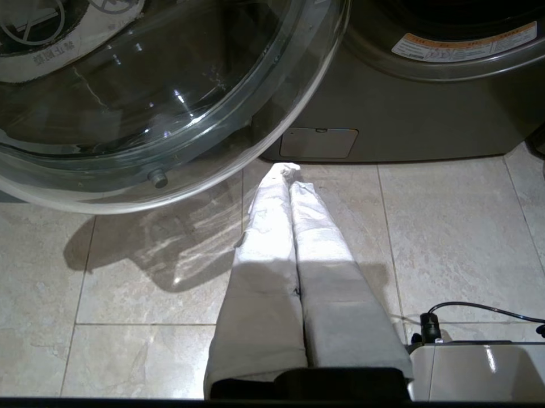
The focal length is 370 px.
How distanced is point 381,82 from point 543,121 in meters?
0.45

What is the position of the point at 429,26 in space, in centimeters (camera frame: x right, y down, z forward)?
(25.7, -29.3, 61.4)

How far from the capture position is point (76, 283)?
2.430 feet

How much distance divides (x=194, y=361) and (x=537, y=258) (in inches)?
30.80

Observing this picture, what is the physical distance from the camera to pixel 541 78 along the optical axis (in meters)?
0.70

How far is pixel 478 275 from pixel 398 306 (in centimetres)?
19.9

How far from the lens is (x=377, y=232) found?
2.769 ft

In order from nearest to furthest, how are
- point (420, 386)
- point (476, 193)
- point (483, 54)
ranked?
point (420, 386) < point (483, 54) < point (476, 193)

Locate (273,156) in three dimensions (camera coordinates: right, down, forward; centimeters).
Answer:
(0.2, -11.2, 87.3)

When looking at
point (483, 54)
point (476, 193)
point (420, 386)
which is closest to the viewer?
point (420, 386)

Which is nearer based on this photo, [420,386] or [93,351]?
[420,386]

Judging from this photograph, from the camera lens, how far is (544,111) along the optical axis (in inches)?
31.51

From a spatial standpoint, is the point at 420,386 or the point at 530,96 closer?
the point at 420,386

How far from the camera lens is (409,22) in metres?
0.60

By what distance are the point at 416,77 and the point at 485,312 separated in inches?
19.84

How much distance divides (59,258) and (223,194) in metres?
0.38

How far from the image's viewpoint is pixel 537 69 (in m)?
0.68

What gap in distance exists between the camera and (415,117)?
765 mm

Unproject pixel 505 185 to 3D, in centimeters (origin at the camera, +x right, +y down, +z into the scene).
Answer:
(57.4, -4.7, 92.6)

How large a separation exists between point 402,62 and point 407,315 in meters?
0.49

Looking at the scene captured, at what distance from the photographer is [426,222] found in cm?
86.5

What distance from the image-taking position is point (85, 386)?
0.66 m

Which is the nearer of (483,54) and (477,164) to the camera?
(483,54)
